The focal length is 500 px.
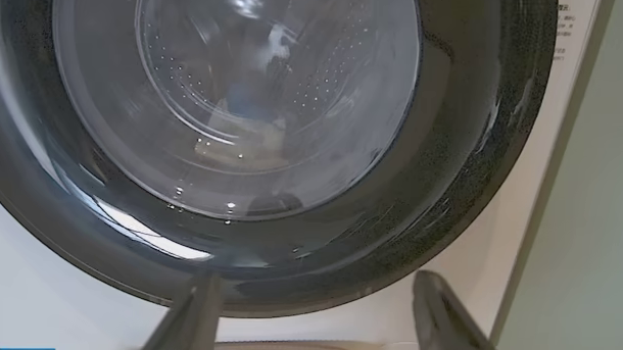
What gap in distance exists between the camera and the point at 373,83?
433 mm

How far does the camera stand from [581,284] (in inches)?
22.37

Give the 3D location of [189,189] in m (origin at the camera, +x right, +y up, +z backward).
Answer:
(-0.120, -0.015, -0.491)

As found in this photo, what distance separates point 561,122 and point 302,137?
241mm

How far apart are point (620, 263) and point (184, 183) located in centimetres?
49.3

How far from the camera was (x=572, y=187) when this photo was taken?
500 mm

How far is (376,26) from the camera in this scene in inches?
16.13

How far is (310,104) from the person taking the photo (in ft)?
1.483

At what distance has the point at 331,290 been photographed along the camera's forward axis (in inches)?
18.84

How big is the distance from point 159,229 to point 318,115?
186 millimetres

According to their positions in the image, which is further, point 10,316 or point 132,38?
point 10,316

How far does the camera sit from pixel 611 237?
0.536 metres

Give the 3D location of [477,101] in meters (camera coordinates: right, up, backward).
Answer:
(0.134, 0.059, -0.407)

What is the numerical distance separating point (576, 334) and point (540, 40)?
418 millimetres

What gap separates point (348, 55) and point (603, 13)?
21.5 cm

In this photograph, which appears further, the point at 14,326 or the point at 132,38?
the point at 14,326

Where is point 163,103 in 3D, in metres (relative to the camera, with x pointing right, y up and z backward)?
(-0.133, 0.064, -0.458)

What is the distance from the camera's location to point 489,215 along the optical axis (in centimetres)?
50.8

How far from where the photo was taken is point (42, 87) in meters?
0.423

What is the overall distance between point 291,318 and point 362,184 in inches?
7.90
